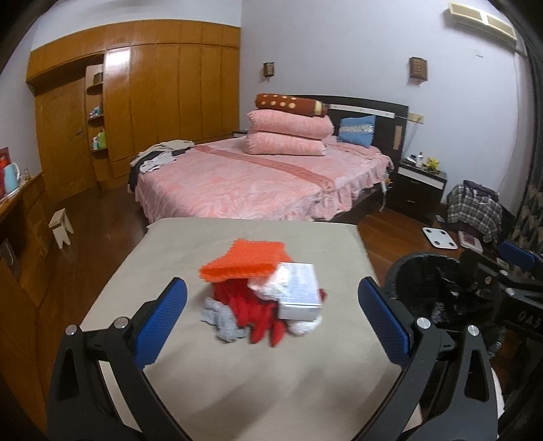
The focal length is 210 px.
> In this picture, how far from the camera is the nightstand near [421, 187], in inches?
58.0
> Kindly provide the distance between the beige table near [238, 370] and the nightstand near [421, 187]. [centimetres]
190.0
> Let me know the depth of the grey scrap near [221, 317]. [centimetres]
27.1
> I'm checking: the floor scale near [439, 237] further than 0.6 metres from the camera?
yes
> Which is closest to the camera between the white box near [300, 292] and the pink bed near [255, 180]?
white box
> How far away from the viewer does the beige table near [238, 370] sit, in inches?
9.1
